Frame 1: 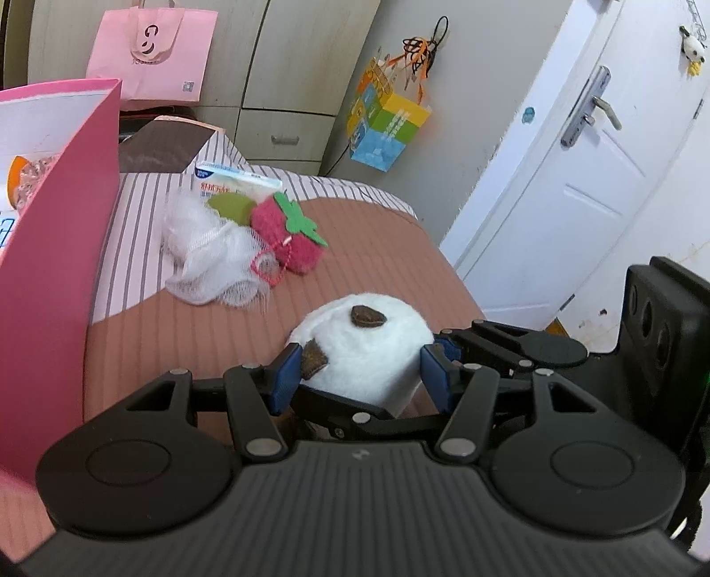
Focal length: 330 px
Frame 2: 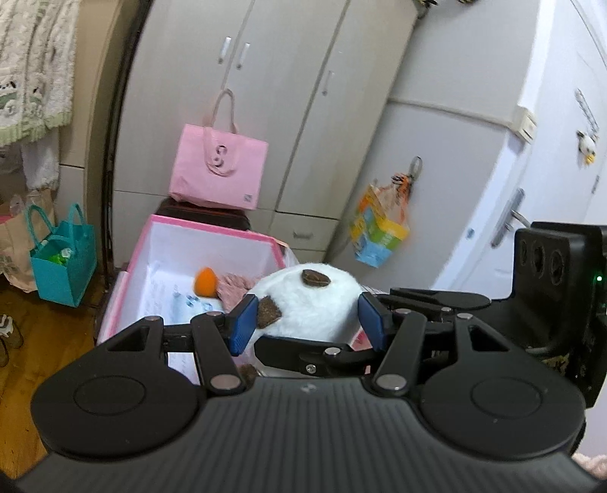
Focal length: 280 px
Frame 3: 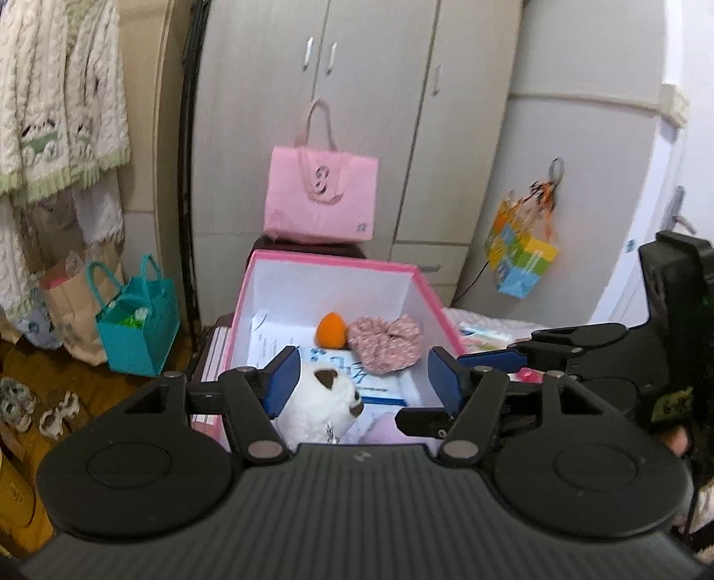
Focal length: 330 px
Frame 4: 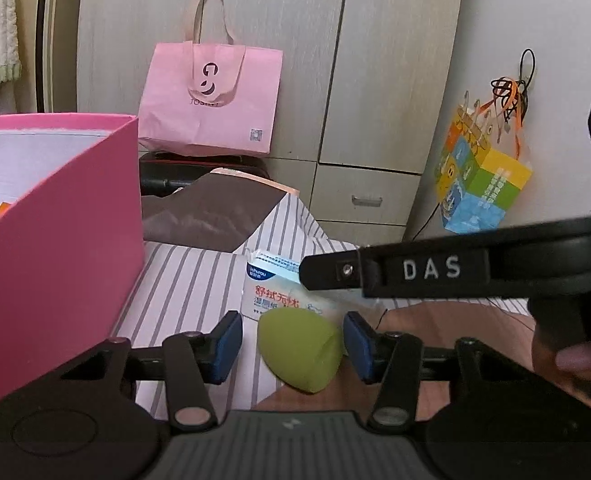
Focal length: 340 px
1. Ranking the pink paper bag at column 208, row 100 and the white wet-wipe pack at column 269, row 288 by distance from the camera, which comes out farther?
pink paper bag
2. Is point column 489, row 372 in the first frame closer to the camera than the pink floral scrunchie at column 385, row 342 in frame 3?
yes
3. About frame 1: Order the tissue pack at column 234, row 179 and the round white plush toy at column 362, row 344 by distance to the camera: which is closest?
round white plush toy
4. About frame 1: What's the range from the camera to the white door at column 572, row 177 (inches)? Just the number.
27.2
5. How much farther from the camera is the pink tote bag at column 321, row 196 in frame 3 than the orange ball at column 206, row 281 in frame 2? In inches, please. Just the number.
20.8
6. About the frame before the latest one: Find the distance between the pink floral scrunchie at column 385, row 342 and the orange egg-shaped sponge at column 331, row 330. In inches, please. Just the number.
2.7
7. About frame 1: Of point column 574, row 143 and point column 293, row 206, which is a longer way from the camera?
point column 574, row 143
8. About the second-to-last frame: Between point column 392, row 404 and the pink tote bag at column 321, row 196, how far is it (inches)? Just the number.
28.2
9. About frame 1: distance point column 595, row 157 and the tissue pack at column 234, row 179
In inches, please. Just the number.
33.9
